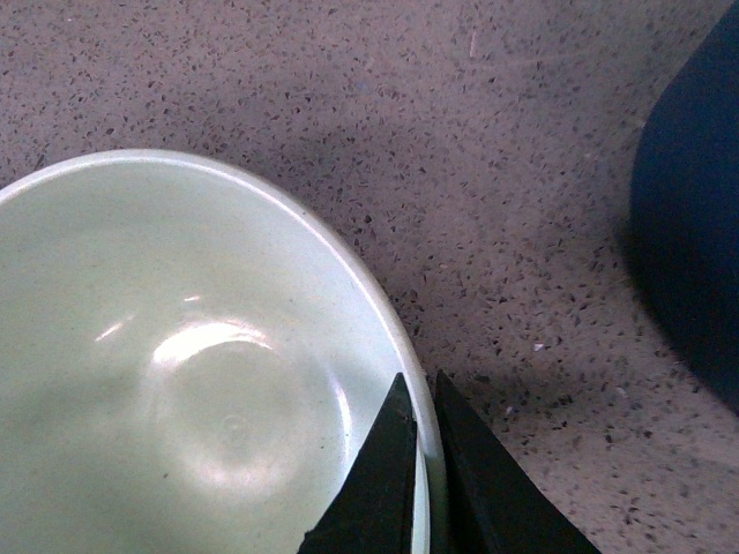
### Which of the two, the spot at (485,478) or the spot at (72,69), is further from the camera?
the spot at (72,69)

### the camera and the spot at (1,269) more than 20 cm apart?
no

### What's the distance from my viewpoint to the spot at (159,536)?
about 12.9 cm

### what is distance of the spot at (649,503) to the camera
about 11.8 cm

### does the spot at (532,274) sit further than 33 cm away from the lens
no

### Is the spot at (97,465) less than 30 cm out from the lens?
yes

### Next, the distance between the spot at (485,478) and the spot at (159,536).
about 10.6 cm

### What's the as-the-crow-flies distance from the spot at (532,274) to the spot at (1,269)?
about 13.5 cm

